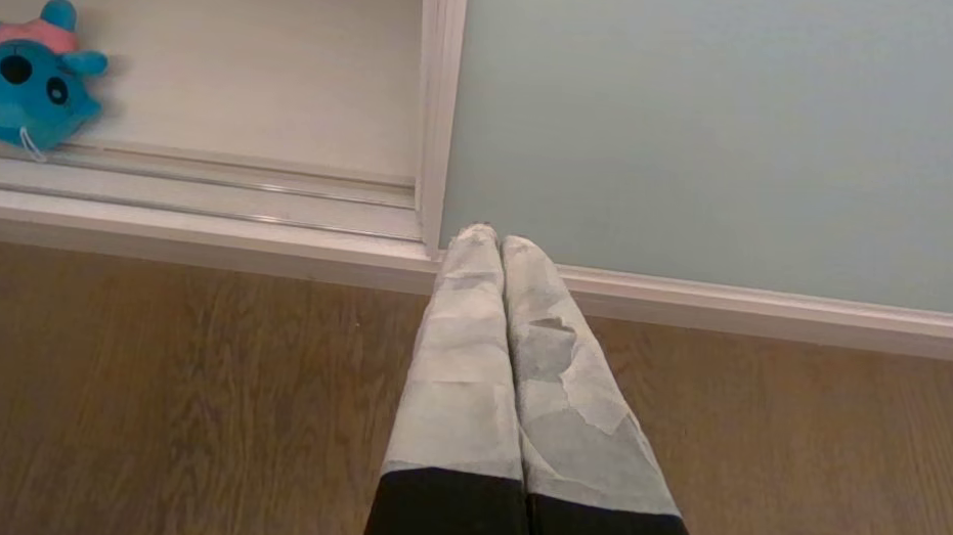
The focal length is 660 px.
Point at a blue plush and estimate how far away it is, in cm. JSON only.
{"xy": [28, 105], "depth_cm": 68.5}
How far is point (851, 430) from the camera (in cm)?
81.2
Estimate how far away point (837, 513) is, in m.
0.768
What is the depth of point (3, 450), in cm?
68.4
